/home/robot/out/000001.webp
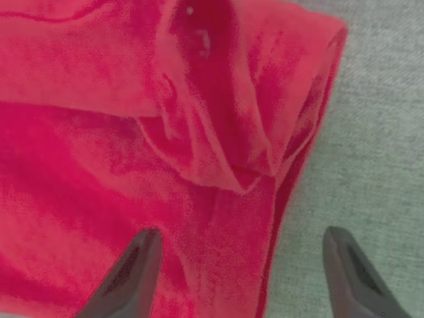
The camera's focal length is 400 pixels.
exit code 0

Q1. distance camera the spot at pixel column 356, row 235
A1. 12.1 centimetres.

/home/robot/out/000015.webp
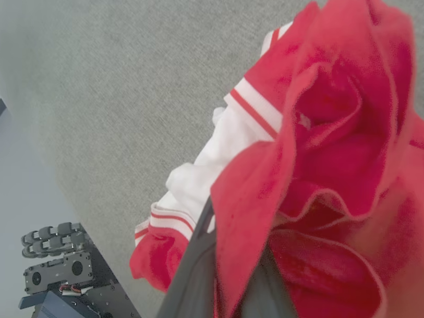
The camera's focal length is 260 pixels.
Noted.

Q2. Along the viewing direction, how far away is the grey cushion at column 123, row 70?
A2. Its depth is about 22.4 centimetres.

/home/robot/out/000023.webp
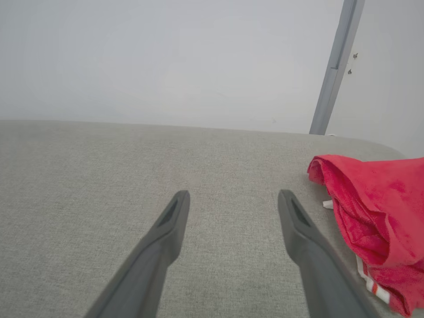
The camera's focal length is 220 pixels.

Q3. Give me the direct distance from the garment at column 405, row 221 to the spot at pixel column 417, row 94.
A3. Looks like 64.0 centimetres.

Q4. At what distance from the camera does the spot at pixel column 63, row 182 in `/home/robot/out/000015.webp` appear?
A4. The spot at pixel column 63, row 182 in `/home/robot/out/000015.webp` sits about 25.1 centimetres away.

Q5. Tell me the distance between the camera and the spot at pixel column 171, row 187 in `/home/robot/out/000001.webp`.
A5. Looks like 12.3 centimetres.

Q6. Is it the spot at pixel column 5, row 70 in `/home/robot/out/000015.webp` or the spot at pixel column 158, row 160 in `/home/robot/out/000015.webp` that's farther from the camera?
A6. I think the spot at pixel column 5, row 70 in `/home/robot/out/000015.webp`.

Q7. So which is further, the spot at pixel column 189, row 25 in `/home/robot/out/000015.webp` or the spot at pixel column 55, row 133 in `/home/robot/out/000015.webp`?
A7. The spot at pixel column 55, row 133 in `/home/robot/out/000015.webp` is the farther one.

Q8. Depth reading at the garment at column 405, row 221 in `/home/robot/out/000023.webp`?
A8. The camera is 17.6 centimetres from the garment at column 405, row 221 in `/home/robot/out/000023.webp`.

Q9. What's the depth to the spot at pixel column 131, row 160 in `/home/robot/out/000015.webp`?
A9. Looks like 21.2 centimetres.

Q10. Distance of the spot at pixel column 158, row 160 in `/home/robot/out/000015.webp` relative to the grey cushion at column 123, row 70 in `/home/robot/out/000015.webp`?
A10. About 8.9 centimetres apart.

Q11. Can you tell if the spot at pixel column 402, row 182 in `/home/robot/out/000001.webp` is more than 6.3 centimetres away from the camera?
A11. yes

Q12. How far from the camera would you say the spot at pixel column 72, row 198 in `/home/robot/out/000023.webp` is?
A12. 26.4 centimetres or so.

